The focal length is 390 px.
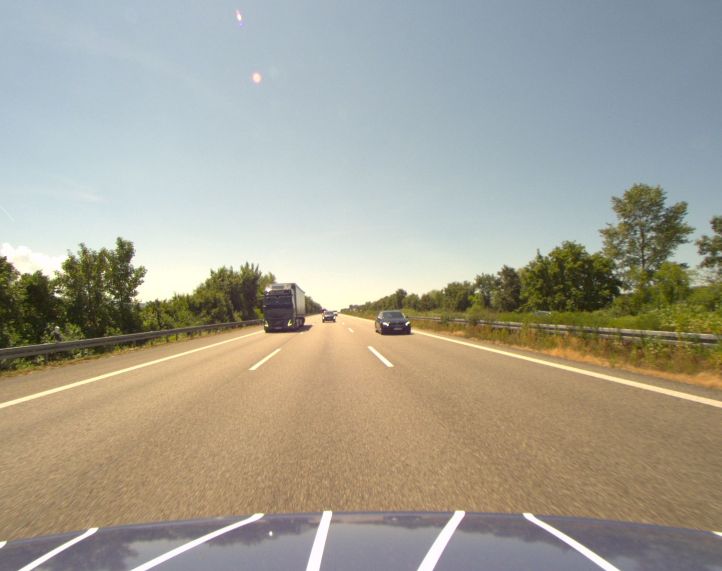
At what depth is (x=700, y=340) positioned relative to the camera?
9069 millimetres

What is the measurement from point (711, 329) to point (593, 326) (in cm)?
352

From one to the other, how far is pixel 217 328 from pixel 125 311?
933 centimetres

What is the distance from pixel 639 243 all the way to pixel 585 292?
7645 mm

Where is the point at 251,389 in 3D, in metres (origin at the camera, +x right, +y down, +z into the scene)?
(-2.45, 2.29, 8.26)

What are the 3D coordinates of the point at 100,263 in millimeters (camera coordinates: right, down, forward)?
(-14541, -1184, 20603)

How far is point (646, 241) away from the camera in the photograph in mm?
49113

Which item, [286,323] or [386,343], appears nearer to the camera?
[386,343]

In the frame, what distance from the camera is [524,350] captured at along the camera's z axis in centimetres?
1443

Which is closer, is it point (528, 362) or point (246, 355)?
point (528, 362)

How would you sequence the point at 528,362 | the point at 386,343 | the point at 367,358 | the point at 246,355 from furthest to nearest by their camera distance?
1. the point at 386,343
2. the point at 246,355
3. the point at 367,358
4. the point at 528,362

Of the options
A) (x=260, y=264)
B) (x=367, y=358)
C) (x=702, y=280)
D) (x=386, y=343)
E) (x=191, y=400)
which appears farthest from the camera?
(x=260, y=264)

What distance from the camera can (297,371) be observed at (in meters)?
10.7

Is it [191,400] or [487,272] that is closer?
[191,400]

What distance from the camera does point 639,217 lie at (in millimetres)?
50198

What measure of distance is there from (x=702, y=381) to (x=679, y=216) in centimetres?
4781

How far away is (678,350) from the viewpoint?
954 cm

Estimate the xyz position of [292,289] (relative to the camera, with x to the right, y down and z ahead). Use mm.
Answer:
(-5751, 387, 31187)

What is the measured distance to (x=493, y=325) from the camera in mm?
19968

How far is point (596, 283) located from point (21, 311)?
182 feet

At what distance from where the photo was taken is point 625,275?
50.5m

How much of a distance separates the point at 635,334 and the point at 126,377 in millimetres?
13207

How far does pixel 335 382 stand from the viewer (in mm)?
8712
